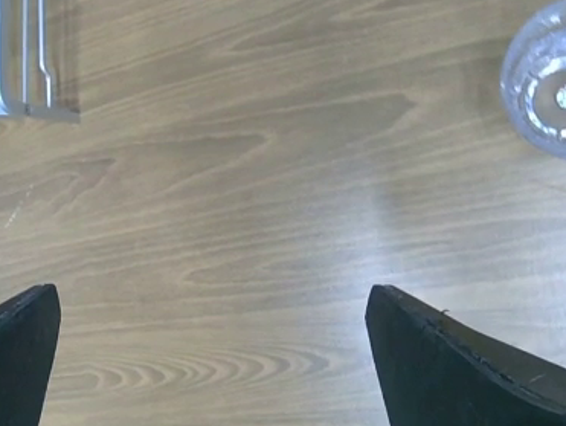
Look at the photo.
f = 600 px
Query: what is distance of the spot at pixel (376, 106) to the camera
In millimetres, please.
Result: Approximately 437 mm
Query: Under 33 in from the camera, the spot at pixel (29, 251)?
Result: Yes
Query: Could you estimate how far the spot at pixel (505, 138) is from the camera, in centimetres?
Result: Approximately 41.5 cm
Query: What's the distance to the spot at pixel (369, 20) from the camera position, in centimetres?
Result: Approximately 43.6 cm
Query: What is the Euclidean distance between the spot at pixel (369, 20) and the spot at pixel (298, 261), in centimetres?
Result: Approximately 18.2 cm
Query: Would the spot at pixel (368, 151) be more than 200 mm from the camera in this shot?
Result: Yes
